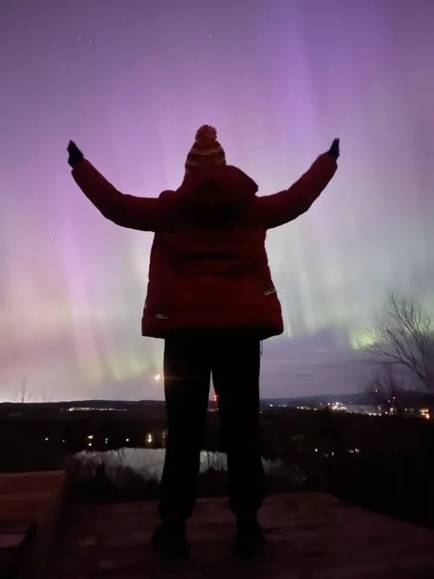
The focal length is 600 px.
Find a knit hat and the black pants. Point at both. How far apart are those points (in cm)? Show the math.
Knit hat: pixel (205, 150), depth: about 266.5 cm
Black pants: pixel (192, 416), depth: about 234.3 cm
Gap in the image plane: about 111.7 cm
Depth gap = 266.5 - 234.3 = 32.2 cm
Distance = sqrt(gap in the image plane^2 + depth gap^2) = sqrt(111.7^2 + 32.2^2) = 116.2 cm
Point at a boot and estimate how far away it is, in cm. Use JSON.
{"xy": [249, 537], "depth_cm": 227.8}
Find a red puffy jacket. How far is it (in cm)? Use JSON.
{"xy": [209, 244], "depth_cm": 245.7}
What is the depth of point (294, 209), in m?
2.582
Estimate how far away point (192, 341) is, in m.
2.378
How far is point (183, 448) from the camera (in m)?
2.308
